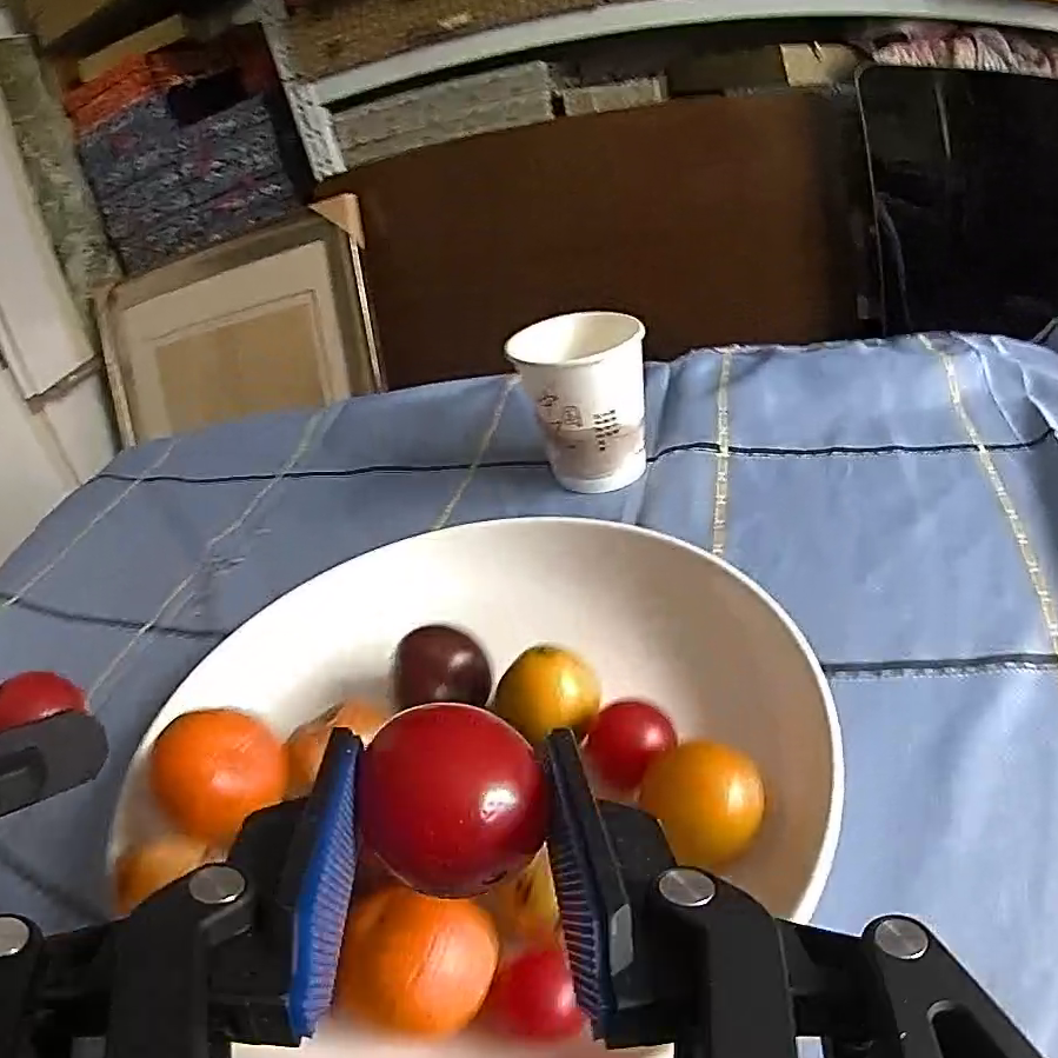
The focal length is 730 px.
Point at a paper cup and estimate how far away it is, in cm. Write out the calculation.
Location: (583, 401)
Edge pixels: (531, 404), (645, 402)
Size in the image = √((645 − 531)² + (404 − 402)²) = 114 px
Real size ≈ 6.1 cm
Depth = focal length × real size ÷ size in the image = 730 × 6.1 ÷ 114 = 39.1 cm
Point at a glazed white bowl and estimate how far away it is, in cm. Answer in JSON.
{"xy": [757, 637], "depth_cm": 24.1}
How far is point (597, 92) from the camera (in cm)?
99.0
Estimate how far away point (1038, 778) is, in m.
0.18
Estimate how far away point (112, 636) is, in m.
0.41
